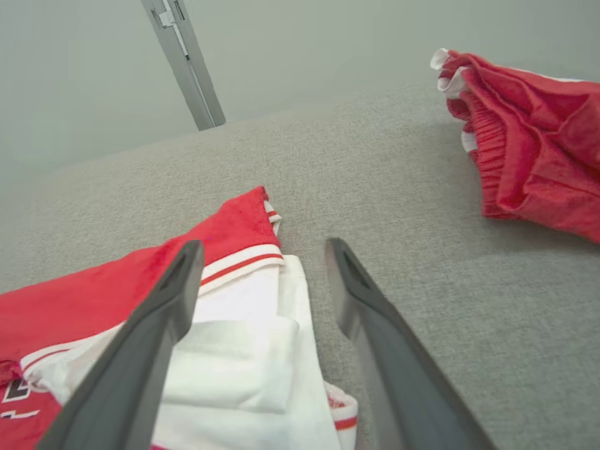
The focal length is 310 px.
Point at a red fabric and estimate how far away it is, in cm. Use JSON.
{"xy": [562, 157], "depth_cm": 14.5}
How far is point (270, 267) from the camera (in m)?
0.183
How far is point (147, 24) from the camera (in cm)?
60.9
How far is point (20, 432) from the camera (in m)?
0.163
